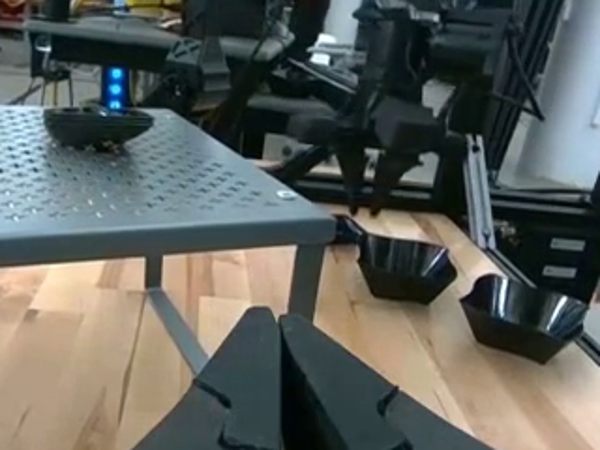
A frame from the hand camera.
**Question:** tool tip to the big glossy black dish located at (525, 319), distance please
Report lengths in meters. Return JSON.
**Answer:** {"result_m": 0.449}

